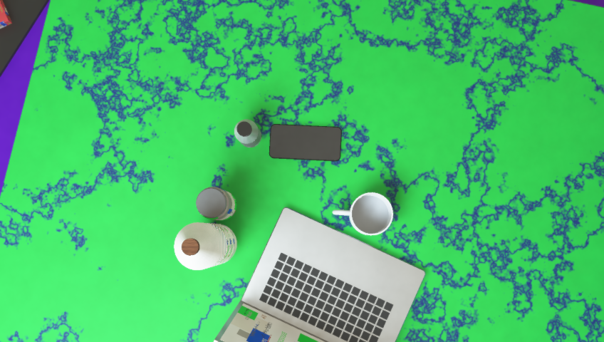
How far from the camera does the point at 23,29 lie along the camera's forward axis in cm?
231.7

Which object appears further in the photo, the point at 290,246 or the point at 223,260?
the point at 290,246

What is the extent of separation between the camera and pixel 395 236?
5.190 feet

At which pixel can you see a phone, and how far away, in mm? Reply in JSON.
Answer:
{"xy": [305, 142], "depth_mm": 1597}

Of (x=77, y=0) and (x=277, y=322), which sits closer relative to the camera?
(x=277, y=322)

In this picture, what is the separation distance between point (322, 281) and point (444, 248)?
270 mm

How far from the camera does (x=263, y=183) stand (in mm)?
1601

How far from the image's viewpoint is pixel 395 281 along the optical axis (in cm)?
156.2

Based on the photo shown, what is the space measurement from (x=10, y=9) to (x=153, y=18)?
0.92 meters

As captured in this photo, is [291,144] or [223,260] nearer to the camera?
[223,260]

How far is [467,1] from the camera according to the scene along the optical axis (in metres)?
1.62

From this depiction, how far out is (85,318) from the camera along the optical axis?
1.59 metres

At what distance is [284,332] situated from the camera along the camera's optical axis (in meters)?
1.51

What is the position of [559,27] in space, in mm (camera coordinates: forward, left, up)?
(1606, -562, 313)

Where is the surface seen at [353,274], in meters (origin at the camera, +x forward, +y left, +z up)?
(1.566, -0.110, -0.221)

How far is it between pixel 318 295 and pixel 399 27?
610 millimetres

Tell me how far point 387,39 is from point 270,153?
36.0 cm

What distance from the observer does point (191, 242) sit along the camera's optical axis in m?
1.28

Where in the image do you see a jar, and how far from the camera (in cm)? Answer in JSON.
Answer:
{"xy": [216, 204], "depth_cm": 144.8}
